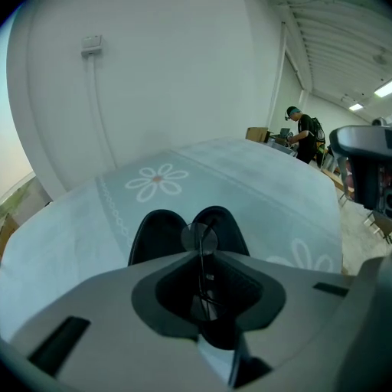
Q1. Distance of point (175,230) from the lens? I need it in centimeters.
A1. Around 15.7 cm.

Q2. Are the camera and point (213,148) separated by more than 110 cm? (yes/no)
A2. no

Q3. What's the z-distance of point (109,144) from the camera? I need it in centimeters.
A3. Point (109,144) sits about 45.6 cm away.

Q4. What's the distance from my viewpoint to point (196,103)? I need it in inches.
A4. Somewhere near 23.6 in.

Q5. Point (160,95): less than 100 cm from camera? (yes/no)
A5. yes

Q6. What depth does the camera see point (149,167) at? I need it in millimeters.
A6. It's about 330 mm away.

